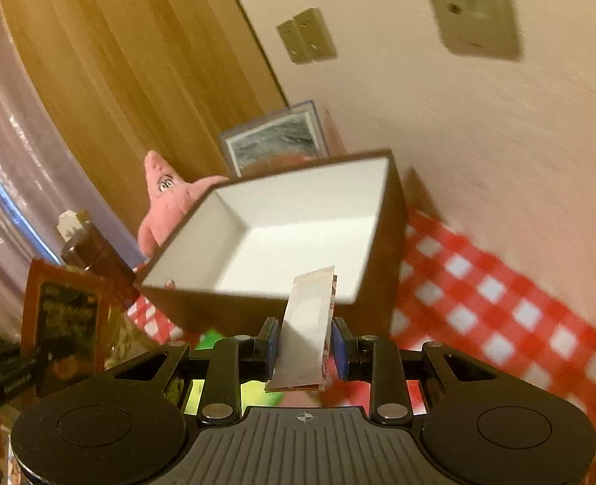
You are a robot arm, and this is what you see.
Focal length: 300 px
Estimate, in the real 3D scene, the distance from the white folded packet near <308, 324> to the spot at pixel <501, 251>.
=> Approx. 300 mm.
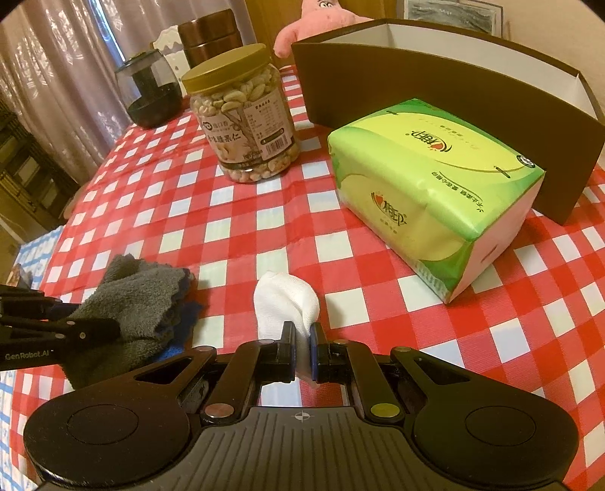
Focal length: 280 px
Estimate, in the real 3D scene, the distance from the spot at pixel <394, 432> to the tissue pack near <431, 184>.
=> Approx. 126 mm.
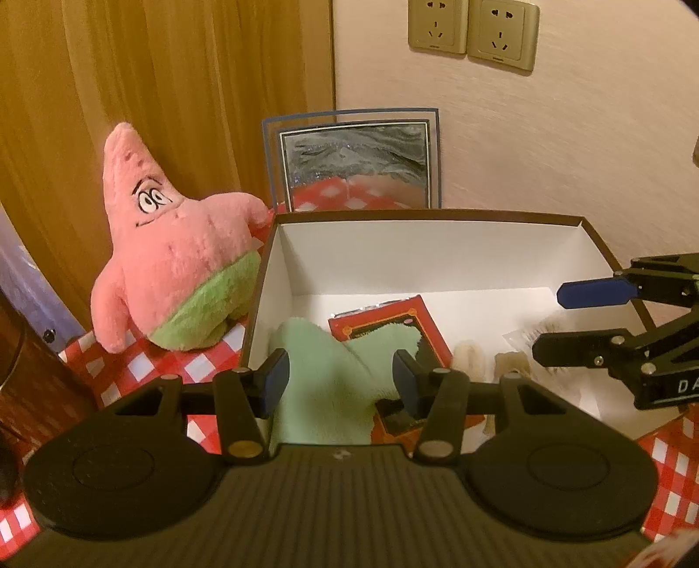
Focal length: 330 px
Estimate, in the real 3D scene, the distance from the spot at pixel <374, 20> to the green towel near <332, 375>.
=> Approx. 459 mm.
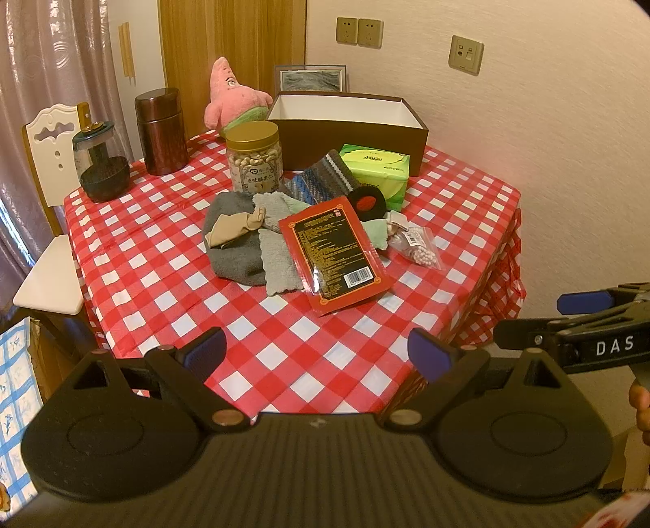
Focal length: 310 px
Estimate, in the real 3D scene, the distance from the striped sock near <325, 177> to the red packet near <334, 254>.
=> Approx. 162 mm.
